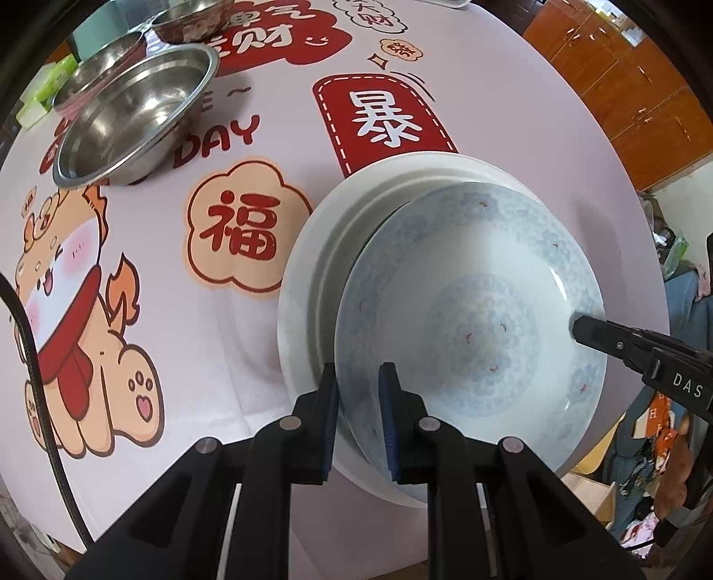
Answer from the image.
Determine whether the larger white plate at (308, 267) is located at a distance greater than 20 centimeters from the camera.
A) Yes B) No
B
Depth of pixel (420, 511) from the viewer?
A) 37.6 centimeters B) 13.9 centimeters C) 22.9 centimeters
B
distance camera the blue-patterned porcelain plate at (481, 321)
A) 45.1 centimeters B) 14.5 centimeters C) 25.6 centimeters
B
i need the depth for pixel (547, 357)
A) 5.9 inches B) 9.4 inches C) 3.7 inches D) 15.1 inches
A
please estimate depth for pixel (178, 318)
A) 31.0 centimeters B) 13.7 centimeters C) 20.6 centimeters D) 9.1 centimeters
B
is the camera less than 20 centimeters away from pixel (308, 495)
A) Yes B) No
A
